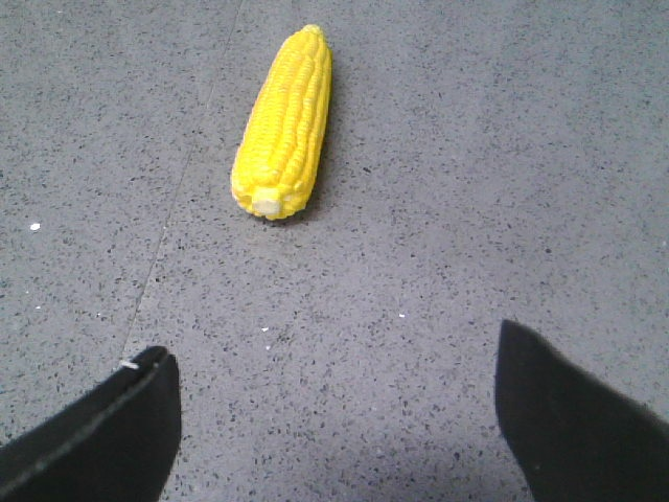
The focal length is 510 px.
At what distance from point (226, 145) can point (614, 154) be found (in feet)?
0.889

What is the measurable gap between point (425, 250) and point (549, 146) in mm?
130

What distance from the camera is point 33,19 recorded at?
0.445 meters

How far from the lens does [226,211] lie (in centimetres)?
32.9

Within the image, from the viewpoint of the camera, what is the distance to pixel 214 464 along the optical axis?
24.4cm

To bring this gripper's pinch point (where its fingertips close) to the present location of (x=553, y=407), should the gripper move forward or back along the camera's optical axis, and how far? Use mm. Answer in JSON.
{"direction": "back", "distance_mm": 25}

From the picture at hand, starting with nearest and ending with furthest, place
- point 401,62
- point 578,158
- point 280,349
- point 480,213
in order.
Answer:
point 280,349 < point 480,213 < point 578,158 < point 401,62

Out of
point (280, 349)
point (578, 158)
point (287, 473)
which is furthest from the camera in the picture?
point (578, 158)

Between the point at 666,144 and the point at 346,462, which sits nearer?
the point at 346,462

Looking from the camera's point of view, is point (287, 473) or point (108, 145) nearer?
point (287, 473)

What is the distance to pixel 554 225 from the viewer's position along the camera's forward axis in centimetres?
32.6

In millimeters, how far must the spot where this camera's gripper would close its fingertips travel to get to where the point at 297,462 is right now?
149

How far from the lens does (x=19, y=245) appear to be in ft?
1.022

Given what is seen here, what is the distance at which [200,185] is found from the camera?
341 millimetres

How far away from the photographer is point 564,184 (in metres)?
0.345

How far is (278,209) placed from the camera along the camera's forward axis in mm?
300

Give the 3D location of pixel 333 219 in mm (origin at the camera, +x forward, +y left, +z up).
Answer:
(327, -2, 13)

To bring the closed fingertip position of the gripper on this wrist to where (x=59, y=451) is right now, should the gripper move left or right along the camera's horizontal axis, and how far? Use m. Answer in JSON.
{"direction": "left", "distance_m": 0.042}

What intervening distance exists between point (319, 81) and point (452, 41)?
15.2cm

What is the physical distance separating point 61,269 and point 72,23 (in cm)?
25.2

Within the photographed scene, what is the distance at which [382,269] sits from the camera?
30.6 cm

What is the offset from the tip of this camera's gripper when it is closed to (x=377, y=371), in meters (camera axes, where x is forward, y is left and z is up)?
(0.154, -0.021, -0.038)

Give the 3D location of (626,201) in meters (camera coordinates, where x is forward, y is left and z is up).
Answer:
(0.338, -0.192, 0.024)

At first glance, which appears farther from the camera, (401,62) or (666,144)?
(401,62)

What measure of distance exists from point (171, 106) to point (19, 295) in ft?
0.556

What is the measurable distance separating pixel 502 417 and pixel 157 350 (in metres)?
0.077

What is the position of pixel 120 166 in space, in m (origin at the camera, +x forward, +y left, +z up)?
(0.349, 0.142, 0.048)
